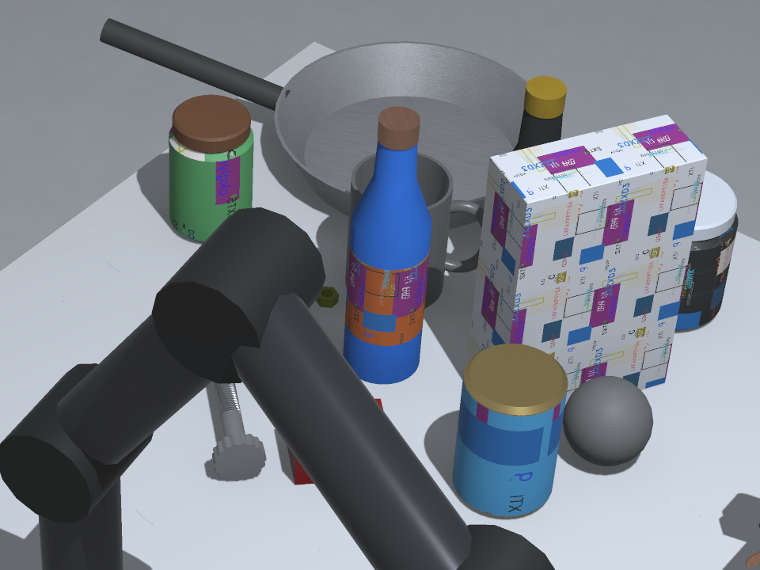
The nearer to the camera, of pixel [480, 117] and pixel [580, 201], is pixel [580, 201].
The Euclidean distance from the jar at [209, 164] to pixel [407, 545] measures 0.69 meters.
Pixel [241, 24] lies at roughly 3.59 meters from the camera.
